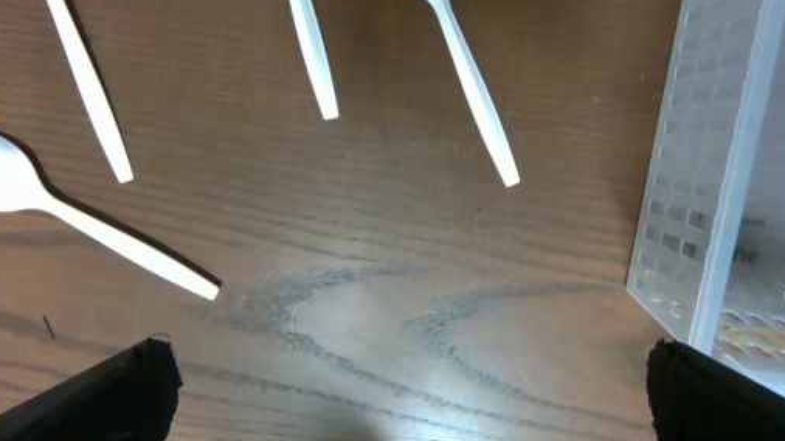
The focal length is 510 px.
- Is the hand placed to the right of the white container at [764, 280]?
- no
- Does forward motion of 230 millimeters put the gripper's fingertips on the near side of the point level with the white container at [764, 280]?
- no
